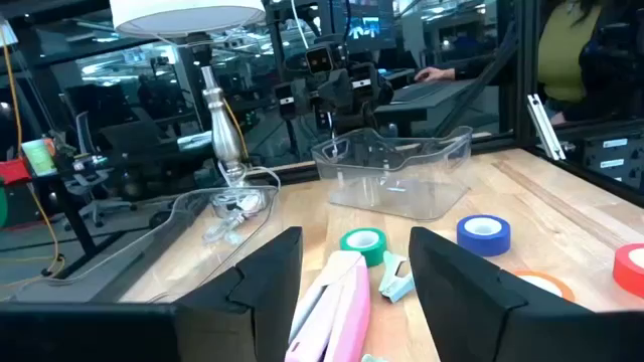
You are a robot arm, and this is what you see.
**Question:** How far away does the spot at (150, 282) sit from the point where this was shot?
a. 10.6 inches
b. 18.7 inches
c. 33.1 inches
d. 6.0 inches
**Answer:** b.

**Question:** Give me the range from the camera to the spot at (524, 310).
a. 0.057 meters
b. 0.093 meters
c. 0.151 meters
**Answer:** a.

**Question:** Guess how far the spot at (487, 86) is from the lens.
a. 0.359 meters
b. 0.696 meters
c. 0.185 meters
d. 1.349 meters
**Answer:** b.

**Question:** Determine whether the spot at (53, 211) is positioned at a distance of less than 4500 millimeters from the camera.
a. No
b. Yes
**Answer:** b.

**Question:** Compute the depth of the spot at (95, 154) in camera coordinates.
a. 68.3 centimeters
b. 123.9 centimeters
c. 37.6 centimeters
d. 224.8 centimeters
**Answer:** d.

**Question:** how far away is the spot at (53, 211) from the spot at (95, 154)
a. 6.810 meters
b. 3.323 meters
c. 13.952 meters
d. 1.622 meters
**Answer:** d.

